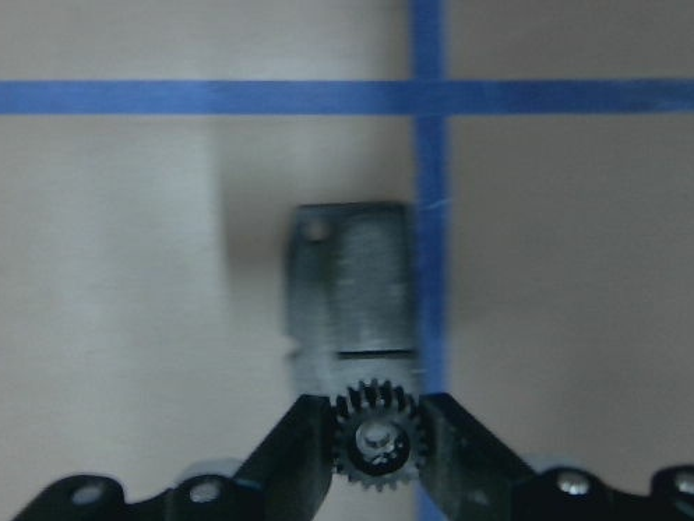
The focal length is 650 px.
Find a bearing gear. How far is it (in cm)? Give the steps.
Location: (379, 440)
Edges: (335, 435), (425, 435)
Size in the image = 425 - 335 = 90 px
Real size ≈ 1.9 cm
Depth = focal length * real size / size in the image = 650 * 1.9 / 90 = 13.7 cm
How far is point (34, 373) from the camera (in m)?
0.211
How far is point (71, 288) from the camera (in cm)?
20.4
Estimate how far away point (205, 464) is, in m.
0.216
